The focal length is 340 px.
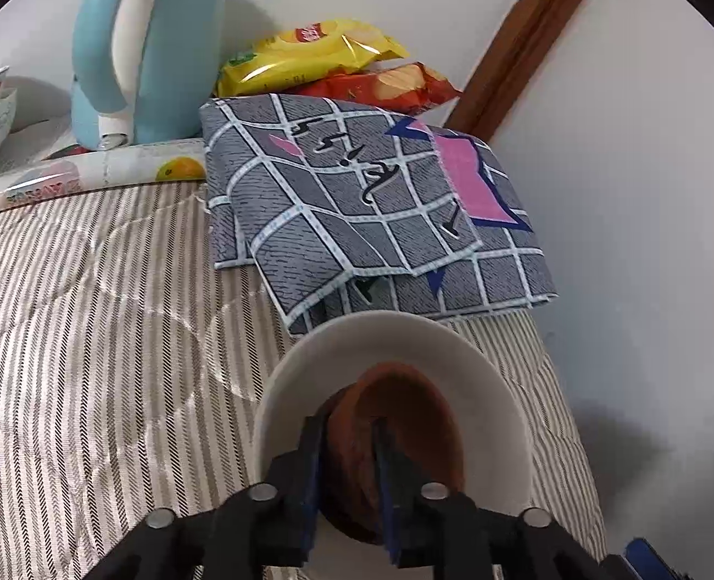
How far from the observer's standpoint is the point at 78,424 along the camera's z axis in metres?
0.113

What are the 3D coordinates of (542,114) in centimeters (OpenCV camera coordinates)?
(25.3, -25.3, 37.0)

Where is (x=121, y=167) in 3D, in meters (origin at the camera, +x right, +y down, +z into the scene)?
(-0.169, -0.098, 0.192)

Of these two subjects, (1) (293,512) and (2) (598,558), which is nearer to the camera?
(1) (293,512)

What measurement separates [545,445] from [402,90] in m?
0.300

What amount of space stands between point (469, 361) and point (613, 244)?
30.0cm

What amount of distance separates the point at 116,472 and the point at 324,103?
0.264m

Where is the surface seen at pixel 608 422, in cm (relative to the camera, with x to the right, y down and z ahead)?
(30.3, 14.2, 29.5)

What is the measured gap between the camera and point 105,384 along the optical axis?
0.429 ft

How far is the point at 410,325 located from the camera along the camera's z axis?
147mm

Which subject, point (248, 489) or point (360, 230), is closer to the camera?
point (248, 489)

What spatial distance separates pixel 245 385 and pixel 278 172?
113 millimetres

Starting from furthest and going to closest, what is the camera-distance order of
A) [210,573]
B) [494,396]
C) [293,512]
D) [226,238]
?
[226,238] → [494,396] → [293,512] → [210,573]

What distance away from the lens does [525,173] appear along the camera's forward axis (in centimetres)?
41.5

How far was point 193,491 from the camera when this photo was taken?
4.69 inches

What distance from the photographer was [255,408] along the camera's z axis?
15.5cm

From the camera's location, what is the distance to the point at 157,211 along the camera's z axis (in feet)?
0.684

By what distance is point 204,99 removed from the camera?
24.4 centimetres

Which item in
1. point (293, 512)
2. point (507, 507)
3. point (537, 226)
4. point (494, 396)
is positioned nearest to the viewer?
point (293, 512)

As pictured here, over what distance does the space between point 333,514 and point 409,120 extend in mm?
263

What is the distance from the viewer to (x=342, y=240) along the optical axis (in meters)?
0.161

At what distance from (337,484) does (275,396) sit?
0.120 feet

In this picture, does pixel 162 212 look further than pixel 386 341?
Yes
